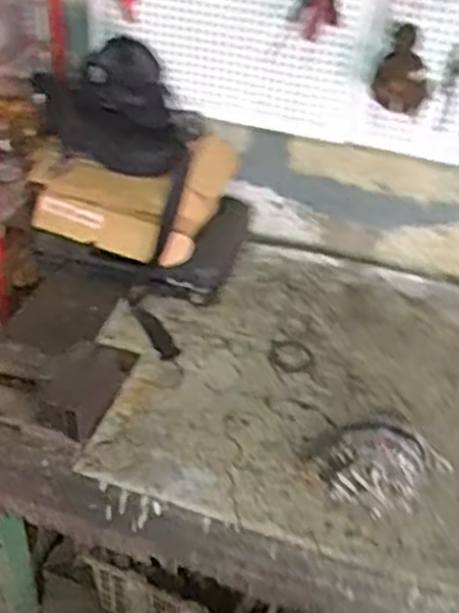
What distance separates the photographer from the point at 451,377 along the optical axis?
4.599ft

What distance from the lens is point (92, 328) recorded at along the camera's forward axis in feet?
4.841

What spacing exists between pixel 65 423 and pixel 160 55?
0.697 m

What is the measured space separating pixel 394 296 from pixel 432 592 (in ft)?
2.078

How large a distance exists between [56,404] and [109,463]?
12.3cm

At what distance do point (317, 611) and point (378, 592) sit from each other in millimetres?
116

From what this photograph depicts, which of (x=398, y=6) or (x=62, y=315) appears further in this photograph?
(x=62, y=315)

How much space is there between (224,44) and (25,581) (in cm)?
106.5

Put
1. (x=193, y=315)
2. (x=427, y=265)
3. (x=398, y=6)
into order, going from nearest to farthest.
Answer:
(x=398, y=6) → (x=193, y=315) → (x=427, y=265)

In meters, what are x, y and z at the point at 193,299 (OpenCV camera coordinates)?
(-0.069, -0.012, 1.506)

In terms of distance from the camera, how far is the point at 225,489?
120.0 centimetres

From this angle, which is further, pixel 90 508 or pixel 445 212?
pixel 445 212

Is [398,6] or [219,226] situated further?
[219,226]

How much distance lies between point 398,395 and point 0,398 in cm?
66.5

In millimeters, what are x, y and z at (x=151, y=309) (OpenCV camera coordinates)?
(-148, 6, 1476)

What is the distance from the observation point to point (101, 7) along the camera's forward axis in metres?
1.458

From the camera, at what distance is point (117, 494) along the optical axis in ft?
3.840

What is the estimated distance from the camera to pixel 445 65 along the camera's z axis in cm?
135.4

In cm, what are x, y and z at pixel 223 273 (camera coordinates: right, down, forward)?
(-1.4, -6.4, 155.5)

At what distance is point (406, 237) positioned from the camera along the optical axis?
1641 millimetres

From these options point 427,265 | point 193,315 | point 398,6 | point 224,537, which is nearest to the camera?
point 224,537

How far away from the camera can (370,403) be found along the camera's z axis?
1305 millimetres

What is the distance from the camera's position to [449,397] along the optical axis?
135.9cm
